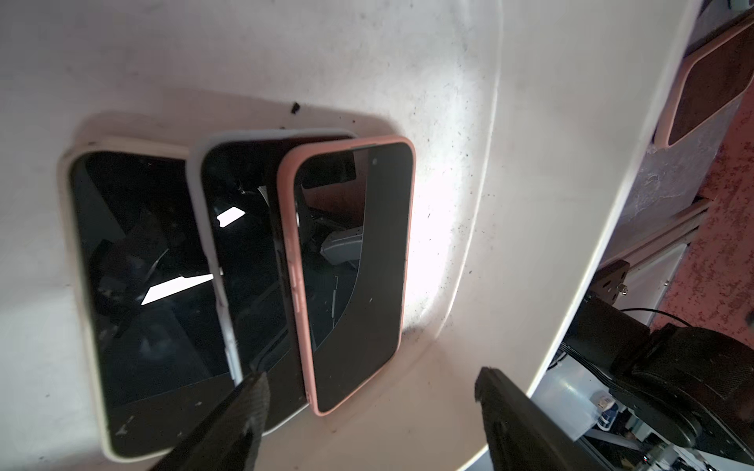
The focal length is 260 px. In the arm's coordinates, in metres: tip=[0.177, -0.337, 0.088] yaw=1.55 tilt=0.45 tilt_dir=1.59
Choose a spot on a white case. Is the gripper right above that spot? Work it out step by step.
White case: pixel (134, 284)
Spot straight below the gripper: (334, 301)
Gap right in the image: about -0.076 m
Gap up in the image: about 0.024 m
Image right, in the arm's axes = (cos(yaw), sin(yaw)) = (cos(1.55), sin(1.55)) = (0.021, 1.000)
Image up, in the arm's axes = (-sin(yaw), cos(yaw)) = (-1.000, 0.021)
Move = gap right * image right + gap up * image up = -0.076 * (0.021, 1.000) + 0.024 * (-1.000, 0.021) = (-0.026, -0.075) m
Target = tip + move = (0.177, -0.337) + (-0.026, -0.075) = (0.151, -0.412) m
Distance to move = sqrt((-0.026)^2 + (-0.075)^2) = 0.079 m
Lined up (within 0.02 m)? 0.079 >= 0.02, so no
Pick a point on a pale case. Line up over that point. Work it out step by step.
Pale case: pixel (245, 252)
Spot straight below the gripper: (334, 301)
Gap right in the image: about -0.034 m
Gap up in the image: about 0.036 m
Image right, in the arm's axes = (cos(yaw), sin(yaw)) = (cos(1.55), sin(1.55)) = (0.021, 1.000)
Image up, in the arm's axes = (-sin(yaw), cos(yaw)) = (-1.000, 0.021)
Move = gap right * image right + gap up * image up = -0.034 * (0.021, 1.000) + 0.036 * (-1.000, 0.021) = (-0.037, -0.033) m
Target = tip + move = (0.177, -0.337) + (-0.037, -0.033) = (0.140, -0.370) m
Distance to move = sqrt((-0.037)^2 + (-0.033)^2) = 0.050 m
Lined up already (within 0.02 m)? 0.050 >= 0.02, so no
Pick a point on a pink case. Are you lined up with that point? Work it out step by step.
Pink case: pixel (355, 265)
Spot straight below the gripper: (334, 301)
Gap right in the image: about 0.014 m
Gap up in the image: about 0.014 m
Image right, in the arm's axes = (cos(yaw), sin(yaw)) = (cos(1.55), sin(1.55)) = (0.021, 1.000)
Image up, in the arm's axes = (-sin(yaw), cos(yaw)) = (-1.000, 0.021)
Move = gap right * image right + gap up * image up = 0.014 * (0.021, 1.000) + 0.014 * (-1.000, 0.021) = (-0.014, 0.014) m
Target = tip + move = (0.177, -0.337) + (-0.014, 0.014) = (0.163, -0.323) m
Distance to move = sqrt((-0.014)^2 + 0.014^2) = 0.01980 m
Lined up (within 0.02 m)? 0.01980 < 0.02, so yes
